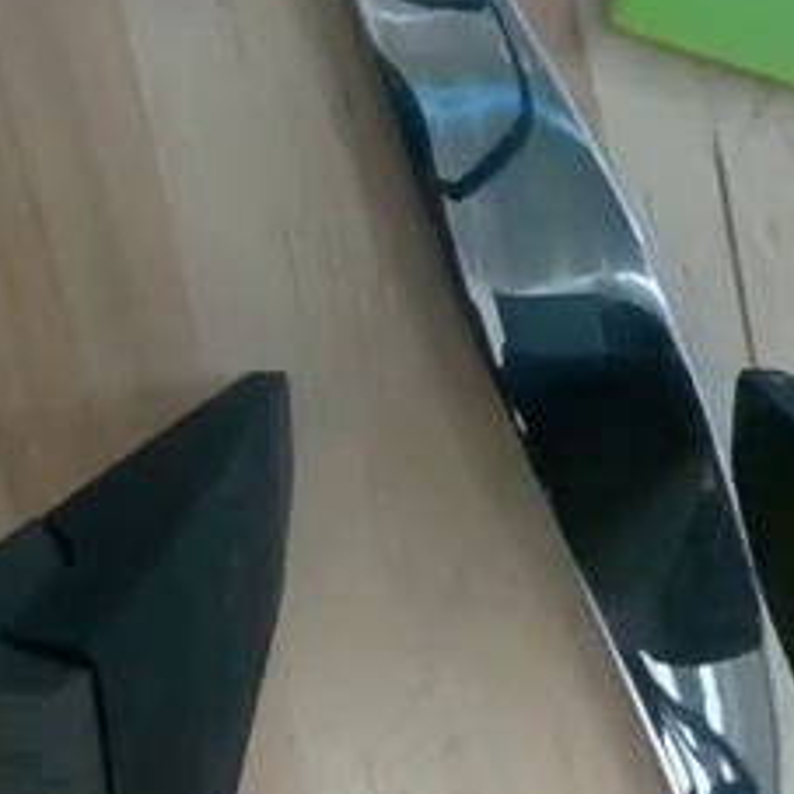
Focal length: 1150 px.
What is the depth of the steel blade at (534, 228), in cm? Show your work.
Actual size ≈ 1.8 cm
Endpoints: (448, 263), (620, 194)
Size in pixels = sqrt((620 - 448)^2 + (263 - 194)^2) = 185 px
Depth = focal length * actual size / size in pixels = 1150 * 1.8 / 185 = 11.2 cm
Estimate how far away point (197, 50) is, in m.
0.104
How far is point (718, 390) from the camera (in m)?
0.114
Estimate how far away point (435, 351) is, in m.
0.109
